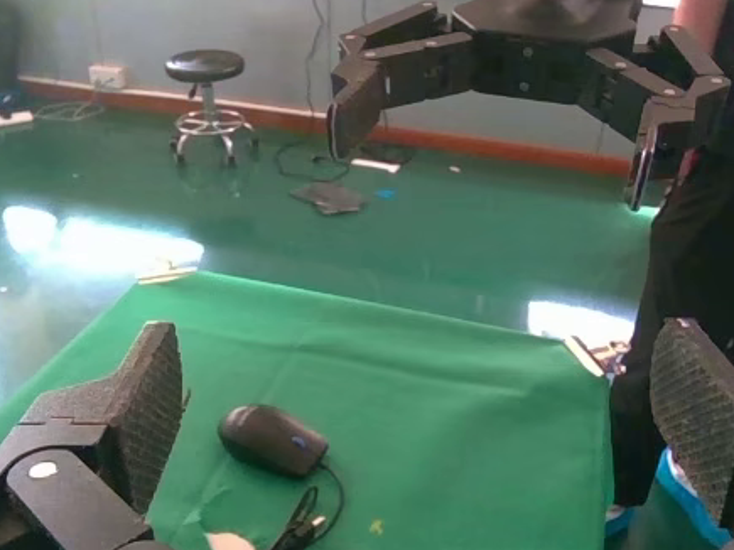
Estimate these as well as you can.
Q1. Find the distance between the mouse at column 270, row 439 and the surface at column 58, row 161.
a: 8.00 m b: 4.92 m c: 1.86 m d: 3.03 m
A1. d

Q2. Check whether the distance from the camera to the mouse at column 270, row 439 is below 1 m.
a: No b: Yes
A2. b

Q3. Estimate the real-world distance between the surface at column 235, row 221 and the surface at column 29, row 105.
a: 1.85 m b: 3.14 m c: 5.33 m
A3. a

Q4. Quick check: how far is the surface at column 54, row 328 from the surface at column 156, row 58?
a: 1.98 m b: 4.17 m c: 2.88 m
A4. a

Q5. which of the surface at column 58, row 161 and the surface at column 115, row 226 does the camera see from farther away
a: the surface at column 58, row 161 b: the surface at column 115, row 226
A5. a

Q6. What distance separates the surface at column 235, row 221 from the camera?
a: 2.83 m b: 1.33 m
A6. a

